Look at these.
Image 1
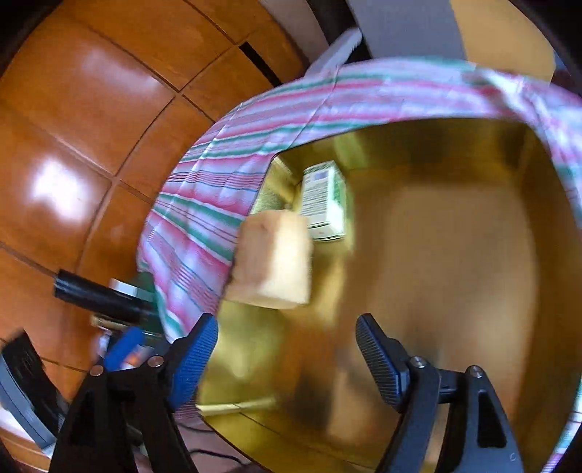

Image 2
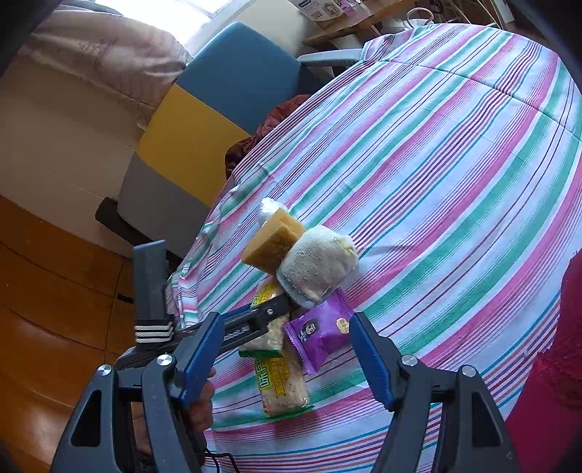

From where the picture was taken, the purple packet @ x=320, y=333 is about 169 mm away.
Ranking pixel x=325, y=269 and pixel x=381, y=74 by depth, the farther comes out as pixel x=381, y=74.
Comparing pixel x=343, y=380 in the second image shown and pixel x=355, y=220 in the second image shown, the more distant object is pixel x=355, y=220 in the second image shown.
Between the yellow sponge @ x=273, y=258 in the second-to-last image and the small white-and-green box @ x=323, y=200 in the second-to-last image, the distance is 73 mm.
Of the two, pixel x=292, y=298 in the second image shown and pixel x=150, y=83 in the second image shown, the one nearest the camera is pixel x=292, y=298 in the second image shown.
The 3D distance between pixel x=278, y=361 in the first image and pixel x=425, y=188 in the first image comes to 208 mm.
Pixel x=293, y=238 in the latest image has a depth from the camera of 230 mm.
